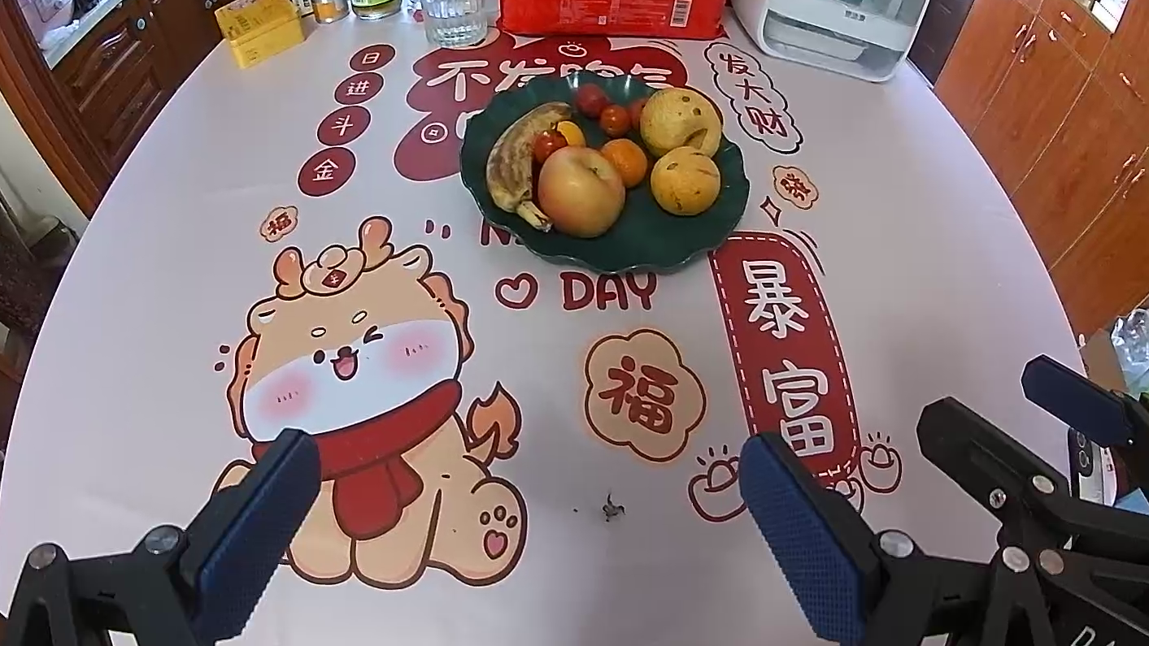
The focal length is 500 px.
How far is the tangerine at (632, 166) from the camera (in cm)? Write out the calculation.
Actual span ≈ 3.9 cm
Edge pixels: (613, 140), (643, 181)
Span in pixels = sqrt((643 - 613)^2 + (181 - 140)^2) = 51 px
Depth = focal length * actual span / span in pixels = 500 * 3.9 / 51 = 38.2 cm
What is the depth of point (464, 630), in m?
0.230
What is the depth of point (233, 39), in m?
0.501
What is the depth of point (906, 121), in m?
0.498
